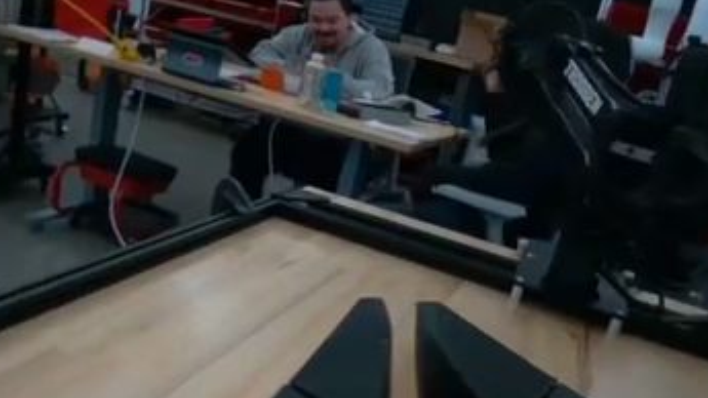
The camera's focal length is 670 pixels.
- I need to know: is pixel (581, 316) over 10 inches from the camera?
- yes
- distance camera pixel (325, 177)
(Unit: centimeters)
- 274.3 centimeters
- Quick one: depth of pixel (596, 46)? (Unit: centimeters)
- 79.4 centimeters
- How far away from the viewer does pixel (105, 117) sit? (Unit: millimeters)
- 2995 millimeters
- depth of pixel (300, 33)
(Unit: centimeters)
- 307.5 centimeters
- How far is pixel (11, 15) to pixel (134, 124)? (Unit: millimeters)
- 685 millimeters
